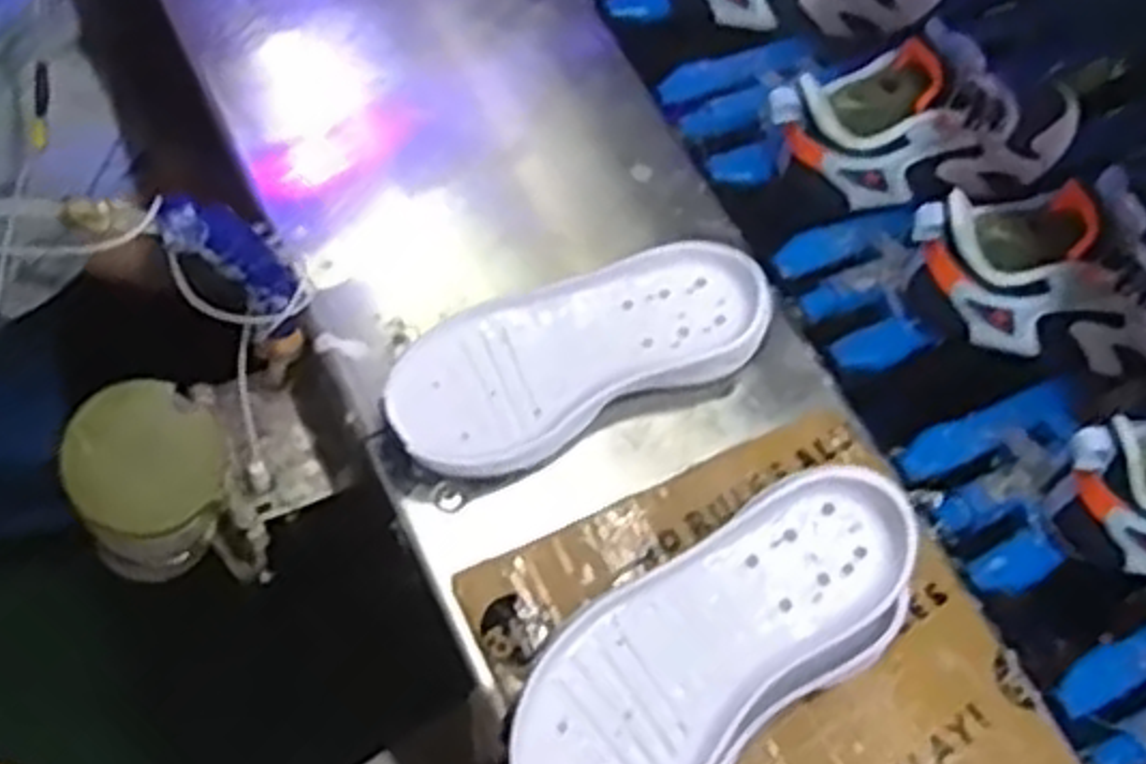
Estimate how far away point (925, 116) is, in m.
0.659
